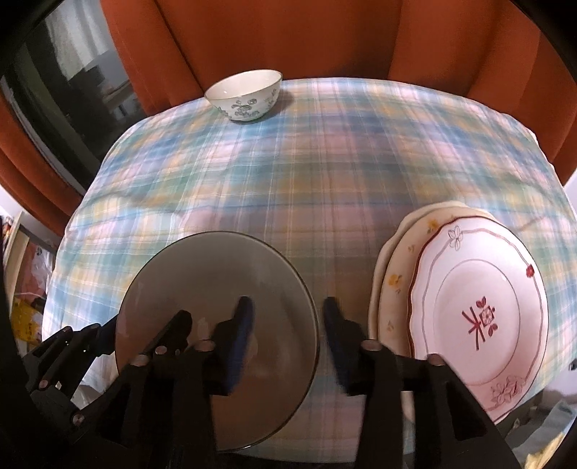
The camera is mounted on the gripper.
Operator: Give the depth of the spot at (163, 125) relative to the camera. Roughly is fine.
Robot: 376 millimetres, roughly.
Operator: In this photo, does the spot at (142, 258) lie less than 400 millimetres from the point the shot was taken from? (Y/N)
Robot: Y
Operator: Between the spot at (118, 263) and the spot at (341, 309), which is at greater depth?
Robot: The spot at (118, 263).
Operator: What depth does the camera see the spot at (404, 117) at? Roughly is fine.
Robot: It's about 293 millimetres away.
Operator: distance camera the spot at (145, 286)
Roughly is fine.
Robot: Depth: 124 millimetres.
